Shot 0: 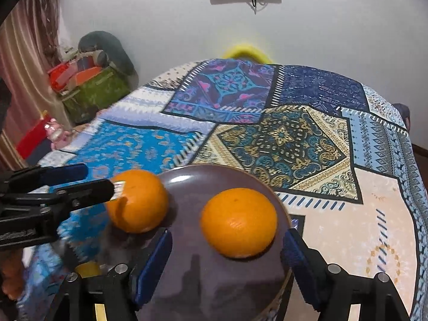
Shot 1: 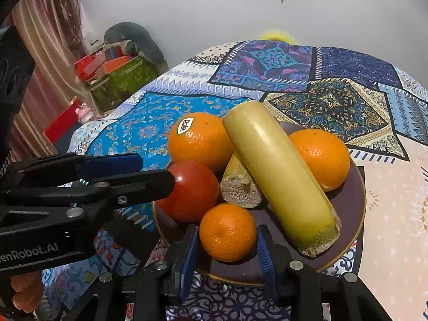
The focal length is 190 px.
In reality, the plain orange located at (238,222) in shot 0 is six centimetres wide.
